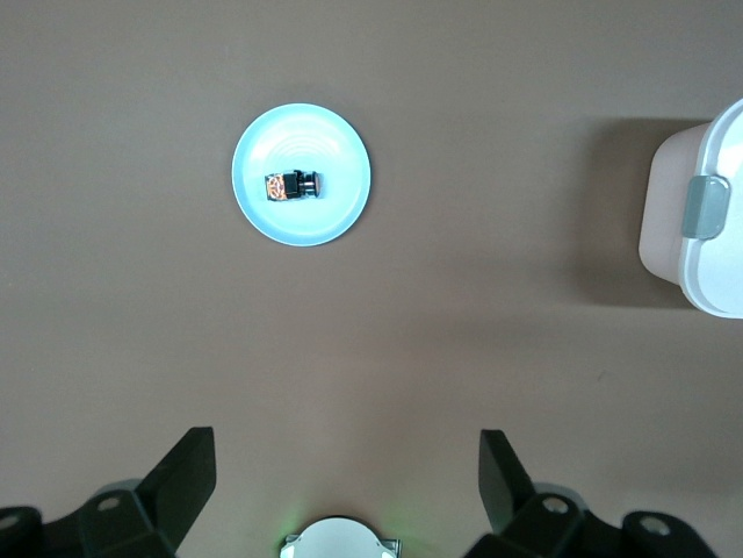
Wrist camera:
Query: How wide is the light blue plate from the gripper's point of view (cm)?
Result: 18.4 cm.
